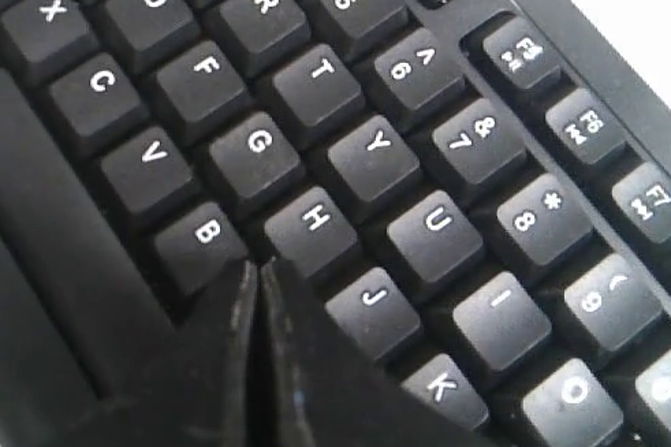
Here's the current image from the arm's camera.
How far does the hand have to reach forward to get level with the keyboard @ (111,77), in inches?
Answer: about 1.3 inches
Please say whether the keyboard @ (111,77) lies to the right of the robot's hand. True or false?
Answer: false
